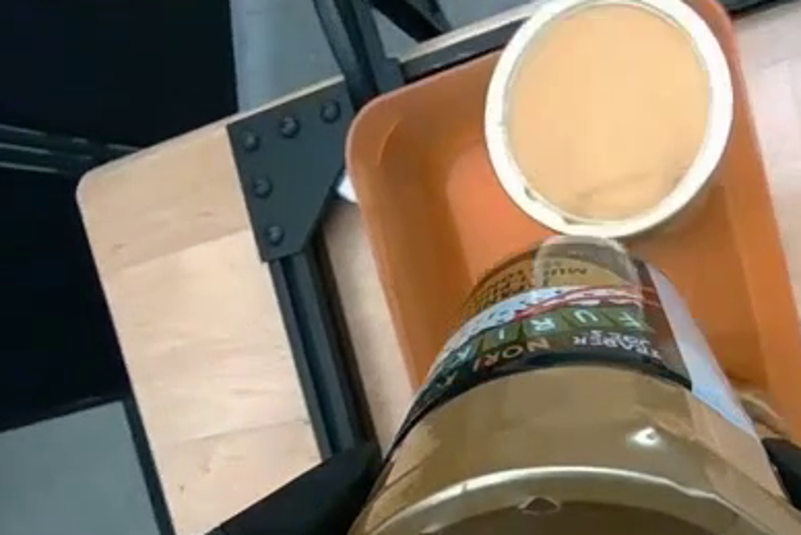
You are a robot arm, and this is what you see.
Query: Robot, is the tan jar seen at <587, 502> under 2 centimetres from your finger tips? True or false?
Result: False.
